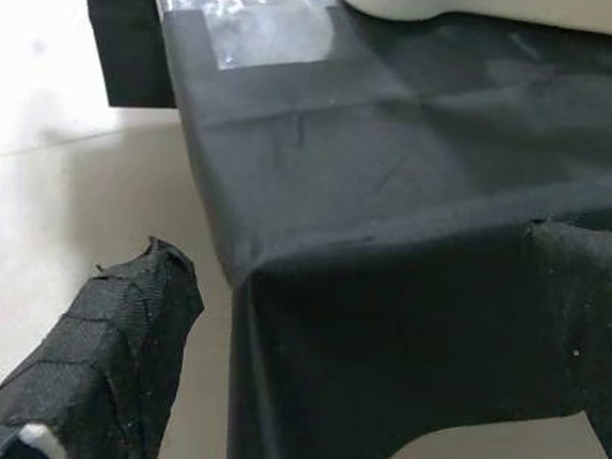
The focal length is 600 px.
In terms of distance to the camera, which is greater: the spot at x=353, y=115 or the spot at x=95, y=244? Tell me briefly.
Farther: the spot at x=95, y=244

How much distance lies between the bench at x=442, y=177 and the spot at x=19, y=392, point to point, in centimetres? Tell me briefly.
Roughly 15.5cm in a straight line.

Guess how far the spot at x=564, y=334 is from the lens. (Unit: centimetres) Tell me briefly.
Maybe 9.3cm.

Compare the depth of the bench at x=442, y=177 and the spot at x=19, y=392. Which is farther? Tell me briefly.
Probably the bench at x=442, y=177.

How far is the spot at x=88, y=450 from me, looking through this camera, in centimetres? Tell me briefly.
The depth is 6.8cm.

